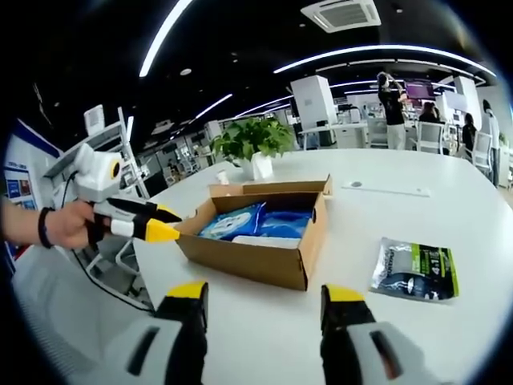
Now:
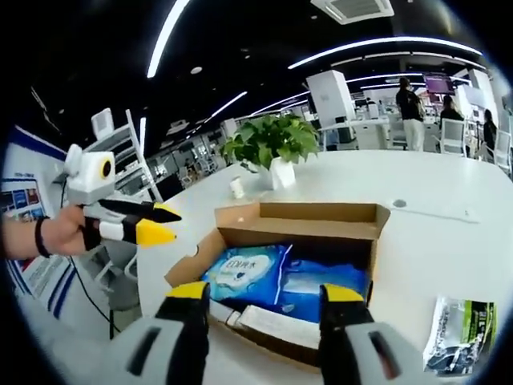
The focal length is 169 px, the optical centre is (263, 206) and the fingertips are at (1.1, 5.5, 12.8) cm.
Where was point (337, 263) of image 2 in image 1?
[295, 211]
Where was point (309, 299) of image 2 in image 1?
[277, 228]
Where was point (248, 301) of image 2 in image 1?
[236, 234]
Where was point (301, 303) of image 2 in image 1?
[273, 230]
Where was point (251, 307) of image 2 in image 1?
[238, 236]
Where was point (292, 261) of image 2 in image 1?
[266, 212]
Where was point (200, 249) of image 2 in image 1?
[198, 212]
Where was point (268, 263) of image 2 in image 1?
[249, 216]
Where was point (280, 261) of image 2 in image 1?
[257, 211]
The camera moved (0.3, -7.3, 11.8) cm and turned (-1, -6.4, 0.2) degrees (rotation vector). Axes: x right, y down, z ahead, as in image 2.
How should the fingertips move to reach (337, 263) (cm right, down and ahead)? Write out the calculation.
In image 1: (295, 211)
Lens distortion: too large to triangulate
Depth by eye ≈ 20.1 cm
Right of the camera ≈ 9.7 cm
Down from the camera ≈ 7.6 cm
From the fingertips = (right, down, depth) - fingertips = (9.7, 7.6, 20.1) - (1.1, 5.5, 12.8) = (8.6, 2.1, 7.3) cm
If I closed now, would that point be between the fingertips? no
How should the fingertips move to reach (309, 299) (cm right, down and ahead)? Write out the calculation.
In image 1: (277, 228)
Lens distortion: too large to triangulate
Depth by eye ≈ 16.7 cm
Right of the camera ≈ 5.1 cm
Down from the camera ≈ 10.6 cm
From the fingertips = (right, down, depth) - fingertips = (5.1, 10.6, 16.7) - (1.1, 5.5, 12.8) = (4.0, 5.1, 3.9) cm
If I closed now, would that point be between the fingertips? no
